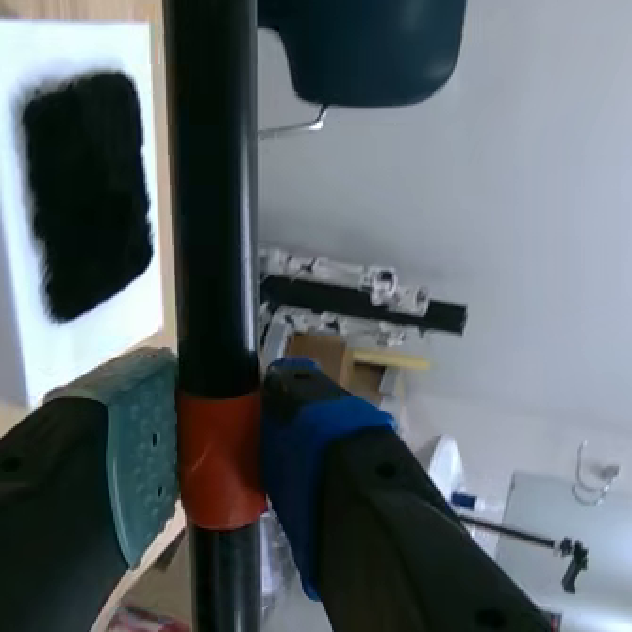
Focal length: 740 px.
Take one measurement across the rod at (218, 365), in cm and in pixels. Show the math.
True size ≈ 1.3 cm
Endpoints: (180, 366), (259, 365)
Size in pixels = √((259 − 180)² + (366 − 365)²) = 79 px
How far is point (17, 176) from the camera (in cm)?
28.1
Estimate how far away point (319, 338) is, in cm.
235.2
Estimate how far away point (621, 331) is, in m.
2.017
